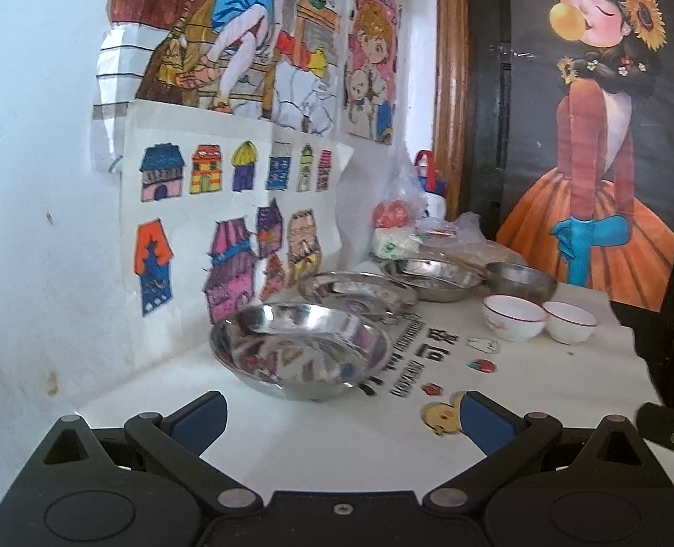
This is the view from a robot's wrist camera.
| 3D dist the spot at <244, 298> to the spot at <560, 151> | 95.5 cm |
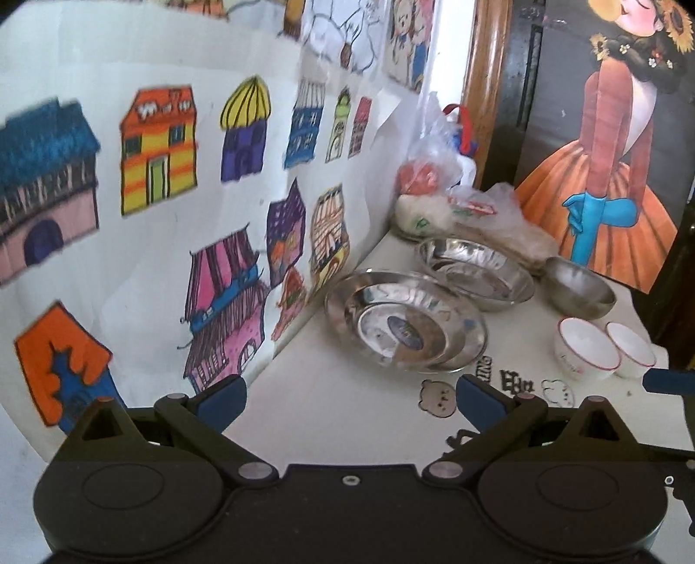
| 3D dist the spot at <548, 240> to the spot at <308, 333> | 44.6 cm |
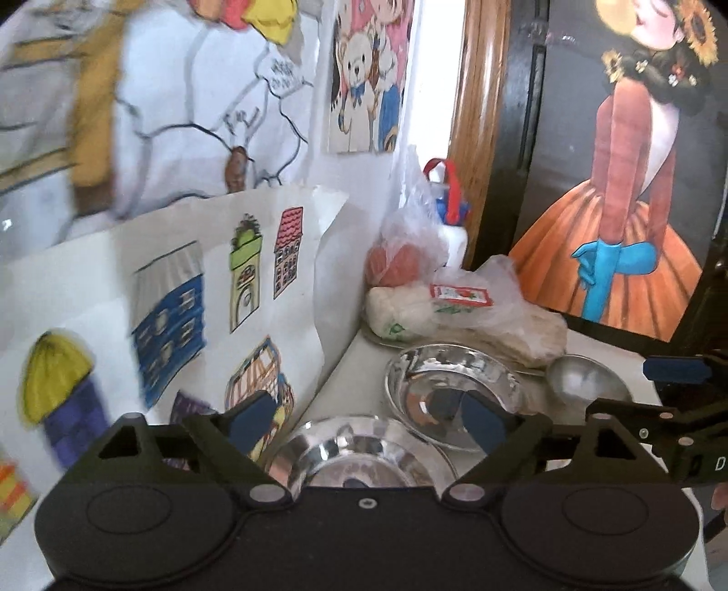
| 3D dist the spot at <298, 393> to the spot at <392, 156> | 35.0 cm |
